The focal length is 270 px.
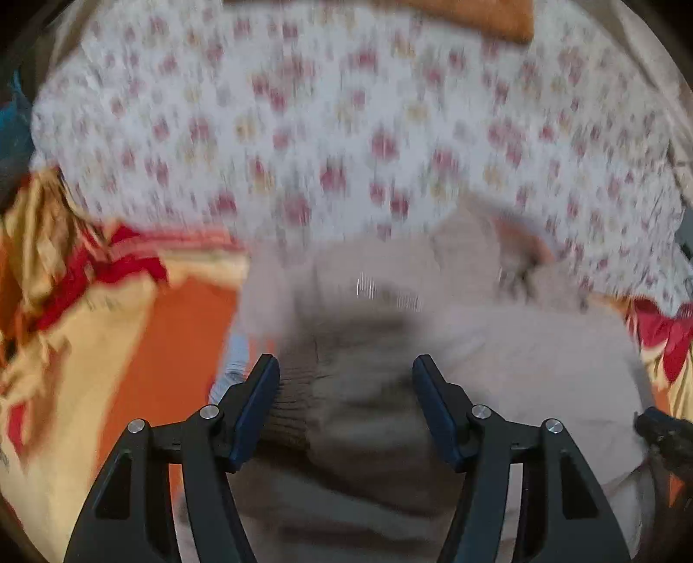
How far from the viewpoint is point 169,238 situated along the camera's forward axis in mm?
246

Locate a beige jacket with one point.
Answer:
(497, 346)

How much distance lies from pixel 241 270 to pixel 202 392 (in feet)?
0.384

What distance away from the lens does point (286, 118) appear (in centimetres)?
21.6

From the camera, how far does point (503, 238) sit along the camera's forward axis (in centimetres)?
23.3

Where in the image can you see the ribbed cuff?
(299, 389)

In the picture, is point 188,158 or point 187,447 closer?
point 187,447

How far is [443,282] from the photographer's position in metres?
0.224

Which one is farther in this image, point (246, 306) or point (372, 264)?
point (372, 264)

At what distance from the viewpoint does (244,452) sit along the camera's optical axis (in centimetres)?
6.4

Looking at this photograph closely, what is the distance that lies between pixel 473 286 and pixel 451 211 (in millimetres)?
79

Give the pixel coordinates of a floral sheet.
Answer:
(346, 108)

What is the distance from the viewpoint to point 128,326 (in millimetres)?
162

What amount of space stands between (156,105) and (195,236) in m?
0.190

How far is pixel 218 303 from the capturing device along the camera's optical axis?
0.199 m

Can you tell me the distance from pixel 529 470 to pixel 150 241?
35.6 centimetres

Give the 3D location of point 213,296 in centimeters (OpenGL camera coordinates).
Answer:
(-11.2, -0.5, -20.4)

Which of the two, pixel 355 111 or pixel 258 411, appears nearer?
pixel 258 411

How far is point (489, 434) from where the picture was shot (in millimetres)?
61

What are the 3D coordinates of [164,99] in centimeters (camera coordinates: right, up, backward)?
(-22.1, 23.2, -20.2)
